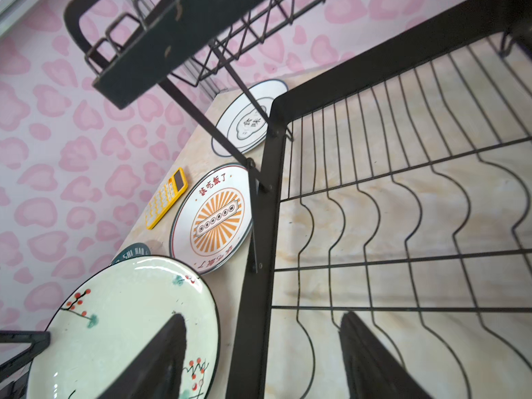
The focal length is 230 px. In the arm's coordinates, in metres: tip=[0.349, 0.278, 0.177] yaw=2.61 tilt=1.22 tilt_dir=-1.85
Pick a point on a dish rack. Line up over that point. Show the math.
Dish rack: pixel (418, 184)
Spot straight below the gripper: (357, 358)
Error right in the image ≈ 0.096 m
Error up in the image ≈ 0.131 m
Image right, in the arm's axes = (cos(yaw), sin(yaw)) = (cos(2.61), sin(2.61)) = (-0.862, 0.507)
Image up, in the arm's axes = (-sin(yaw), cos(yaw)) = (-0.507, -0.862)
Move = error right * image right + error up * image up = 0.096 * (-0.862, 0.507) + 0.131 * (-0.507, -0.862) = (-0.149, -0.064) m
Target = tip + move = (0.349, 0.278) + (-0.149, -0.064) = (0.200, 0.214) m
Length of the move = sqrt((-0.149)^2 + (-0.064)^2) = 0.162 m
Already lined up (within 0.02 m)? 0.162 >= 0.02, so no
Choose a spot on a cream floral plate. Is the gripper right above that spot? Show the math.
Cream floral plate: pixel (116, 311)
Spot straight below the gripper: (357, 358)
Error right in the image ≈ -0.262 m
Error up in the image ≈ 0.055 m
Image right, in the arm's axes = (cos(yaw), sin(yaw)) = (cos(2.61), sin(2.61)) = (-0.862, 0.507)
Image up, in the arm's axes = (-sin(yaw), cos(yaw)) = (-0.507, -0.862)
Move = error right * image right + error up * image up = -0.262 * (-0.862, 0.507) + 0.055 * (-0.507, -0.862) = (0.198, -0.180) m
Target = tip + move = (0.349, 0.278) + (0.198, -0.180) = (0.547, 0.098) m
Length of the move = sqrt(0.198^2 + (-0.180)^2) = 0.268 m
Lined up (within 0.02 m)? 0.268 >= 0.02, so no
